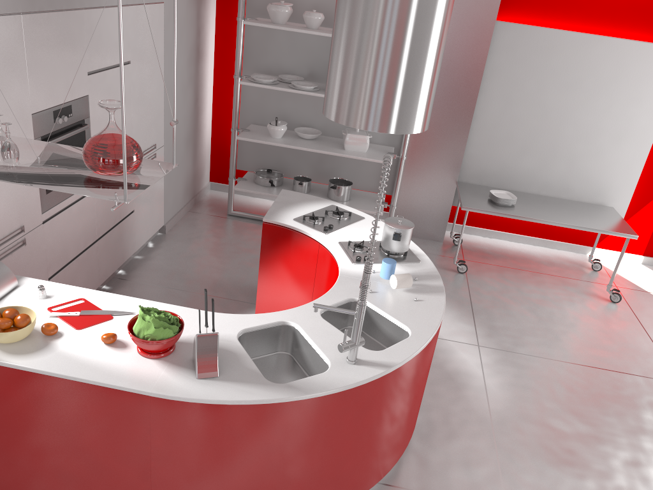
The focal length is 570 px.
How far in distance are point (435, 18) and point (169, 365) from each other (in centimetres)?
215

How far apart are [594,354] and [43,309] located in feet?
12.8

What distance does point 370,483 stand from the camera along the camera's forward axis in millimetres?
2850

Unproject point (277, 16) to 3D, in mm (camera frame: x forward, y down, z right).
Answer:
(4937, -1990, -426)

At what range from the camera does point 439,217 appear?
5878 mm

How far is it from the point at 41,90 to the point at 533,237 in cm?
497

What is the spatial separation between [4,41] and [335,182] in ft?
11.1

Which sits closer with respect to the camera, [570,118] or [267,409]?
[267,409]

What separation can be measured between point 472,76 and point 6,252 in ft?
13.5

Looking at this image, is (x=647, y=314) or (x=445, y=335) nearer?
(x=445, y=335)

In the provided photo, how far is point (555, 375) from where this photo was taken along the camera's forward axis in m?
4.11

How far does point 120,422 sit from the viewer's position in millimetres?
2272

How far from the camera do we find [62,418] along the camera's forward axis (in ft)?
7.58

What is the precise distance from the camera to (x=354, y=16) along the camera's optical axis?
2.96 metres

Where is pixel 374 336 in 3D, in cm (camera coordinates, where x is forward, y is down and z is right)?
(301, 49, 25)

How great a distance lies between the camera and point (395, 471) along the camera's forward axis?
10.2 ft

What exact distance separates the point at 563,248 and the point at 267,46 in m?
3.79

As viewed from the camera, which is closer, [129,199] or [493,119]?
[129,199]

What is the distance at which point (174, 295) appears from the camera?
14.5 feet

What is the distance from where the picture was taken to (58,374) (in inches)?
87.1

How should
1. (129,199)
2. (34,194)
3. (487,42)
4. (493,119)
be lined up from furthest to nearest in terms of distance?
(493,119), (487,42), (34,194), (129,199)

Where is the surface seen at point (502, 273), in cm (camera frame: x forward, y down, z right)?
(550, 28, 171)

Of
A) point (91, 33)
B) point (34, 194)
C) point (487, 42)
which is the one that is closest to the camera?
point (34, 194)
